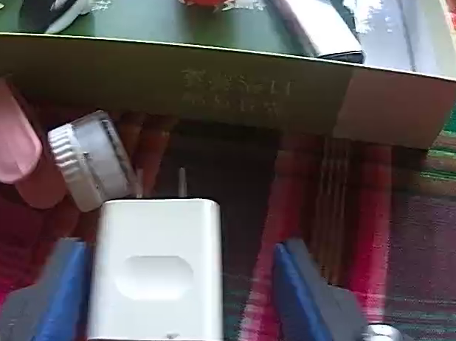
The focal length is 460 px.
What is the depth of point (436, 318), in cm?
10.8
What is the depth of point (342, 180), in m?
0.14
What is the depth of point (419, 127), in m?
0.13
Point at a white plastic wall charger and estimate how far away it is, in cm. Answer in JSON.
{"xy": [156, 266], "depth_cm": 10.8}
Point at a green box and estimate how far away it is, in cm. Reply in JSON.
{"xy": [176, 61], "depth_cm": 13.4}
